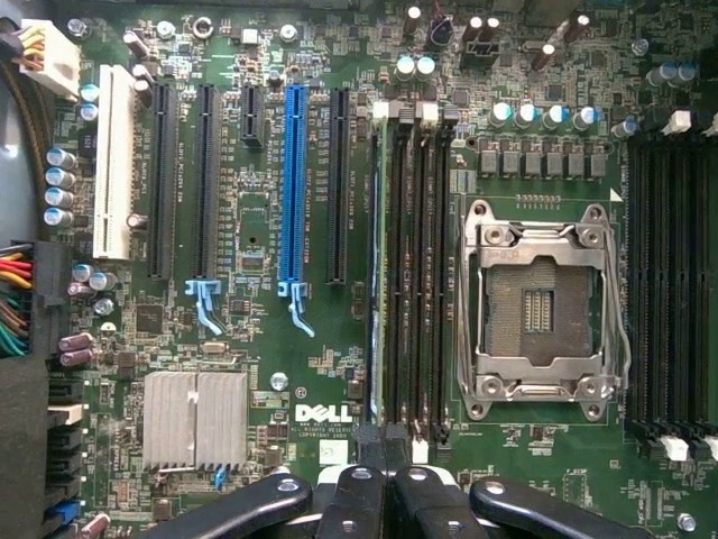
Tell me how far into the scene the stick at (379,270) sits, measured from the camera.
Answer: 19.5 cm
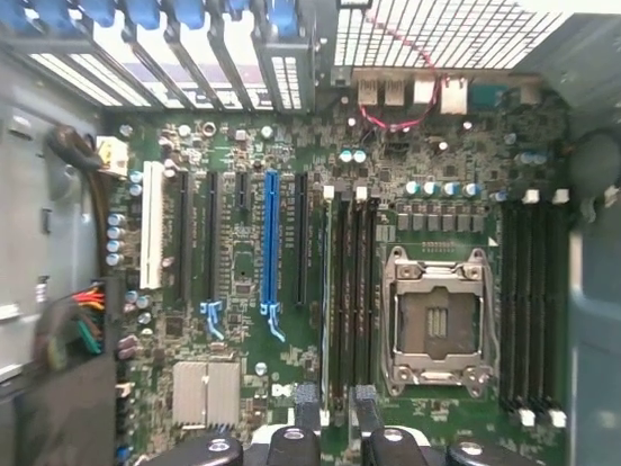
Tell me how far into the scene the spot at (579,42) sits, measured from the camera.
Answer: 21.9 cm
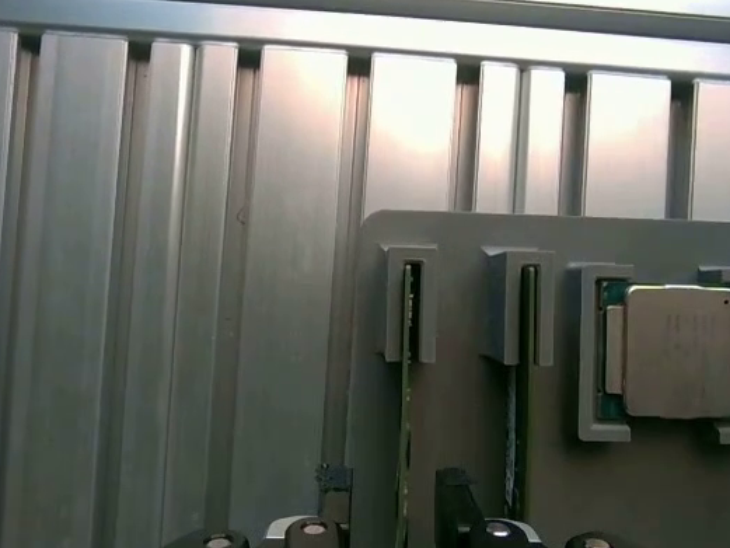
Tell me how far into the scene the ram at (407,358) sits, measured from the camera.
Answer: 16.4 cm
